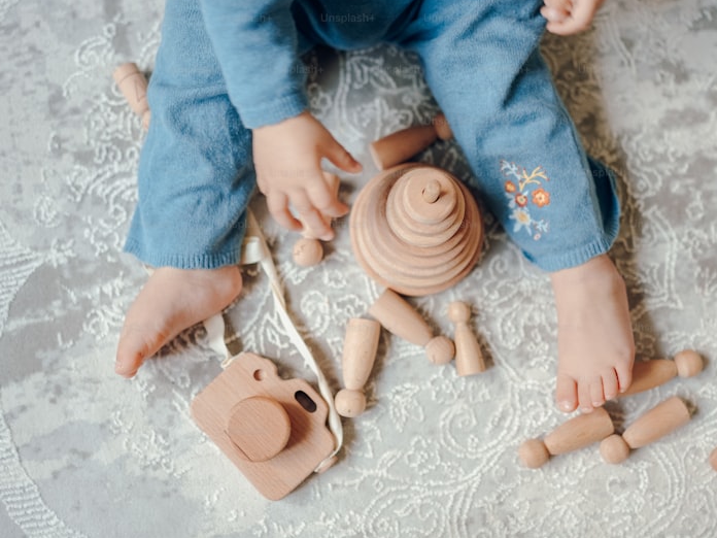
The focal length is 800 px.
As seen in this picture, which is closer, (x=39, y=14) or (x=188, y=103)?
(x=188, y=103)

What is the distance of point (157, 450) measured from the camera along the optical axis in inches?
31.9

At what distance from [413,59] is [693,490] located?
526 millimetres

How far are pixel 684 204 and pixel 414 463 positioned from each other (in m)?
0.39

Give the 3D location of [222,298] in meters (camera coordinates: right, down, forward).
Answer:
(-0.13, 0.03, 0.79)

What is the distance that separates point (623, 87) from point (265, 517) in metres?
0.58

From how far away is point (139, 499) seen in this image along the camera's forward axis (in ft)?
2.64

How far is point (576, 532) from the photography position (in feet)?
2.58

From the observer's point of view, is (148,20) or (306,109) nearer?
(306,109)

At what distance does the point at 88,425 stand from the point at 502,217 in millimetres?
462

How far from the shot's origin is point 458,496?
79cm

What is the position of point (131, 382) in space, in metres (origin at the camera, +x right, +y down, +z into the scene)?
(-0.23, 0.11, 0.82)

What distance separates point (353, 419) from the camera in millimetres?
803

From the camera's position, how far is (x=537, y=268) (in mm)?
815

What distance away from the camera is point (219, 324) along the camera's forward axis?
2.66 feet

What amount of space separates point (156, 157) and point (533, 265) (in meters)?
0.39

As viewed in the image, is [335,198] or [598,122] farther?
[598,122]

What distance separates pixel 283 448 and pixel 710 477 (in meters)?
0.42

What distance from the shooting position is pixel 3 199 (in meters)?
0.85

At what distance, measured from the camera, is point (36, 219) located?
845 mm

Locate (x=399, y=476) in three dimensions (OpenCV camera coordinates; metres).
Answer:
(0.04, 0.20, 0.79)
